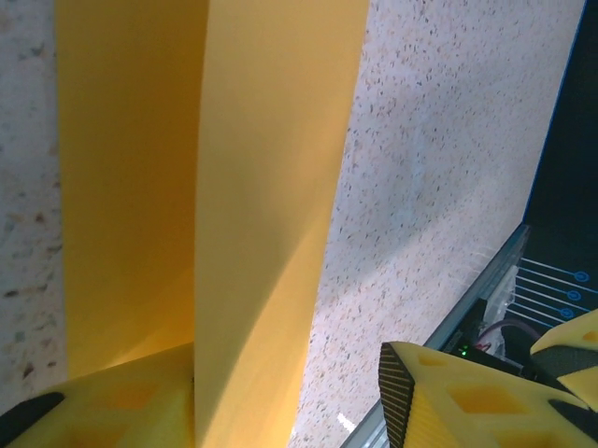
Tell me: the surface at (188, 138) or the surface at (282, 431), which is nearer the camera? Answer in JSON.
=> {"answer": "surface at (188, 138)"}
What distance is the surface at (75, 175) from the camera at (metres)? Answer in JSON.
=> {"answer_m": 0.075}
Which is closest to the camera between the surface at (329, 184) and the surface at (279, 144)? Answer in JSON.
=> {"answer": "surface at (279, 144)"}
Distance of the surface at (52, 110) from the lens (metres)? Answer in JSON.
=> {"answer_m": 0.069}
